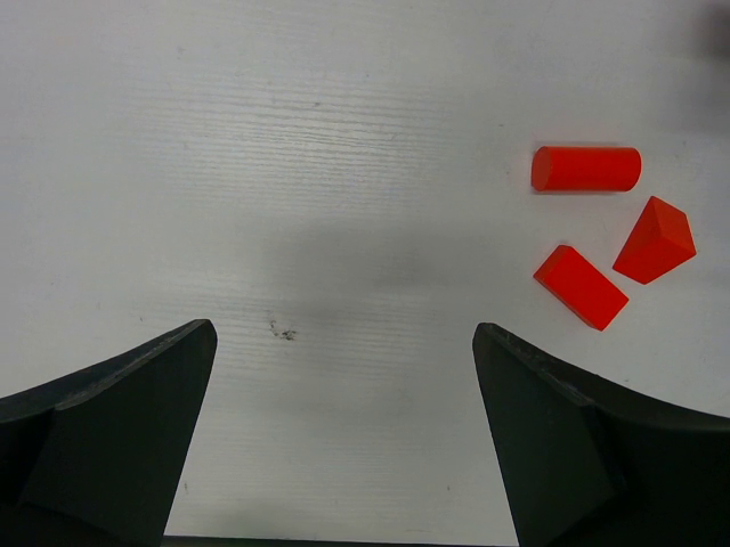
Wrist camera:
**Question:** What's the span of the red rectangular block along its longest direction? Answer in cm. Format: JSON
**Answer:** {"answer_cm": 5.2}

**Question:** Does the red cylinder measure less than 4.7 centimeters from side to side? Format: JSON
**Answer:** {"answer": true}

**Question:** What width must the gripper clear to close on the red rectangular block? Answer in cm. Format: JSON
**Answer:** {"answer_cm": 2.6}

